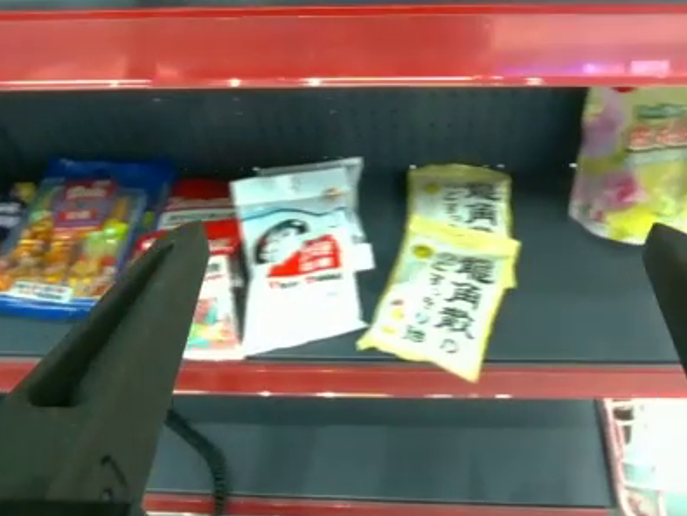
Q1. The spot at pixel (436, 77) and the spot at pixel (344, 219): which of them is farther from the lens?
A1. spot at pixel (344, 219)

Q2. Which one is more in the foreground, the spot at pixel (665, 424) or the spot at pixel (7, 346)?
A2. spot at pixel (7, 346)

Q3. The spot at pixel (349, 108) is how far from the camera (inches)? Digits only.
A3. 28.6

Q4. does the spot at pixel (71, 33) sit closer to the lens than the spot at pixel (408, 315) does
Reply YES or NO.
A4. YES

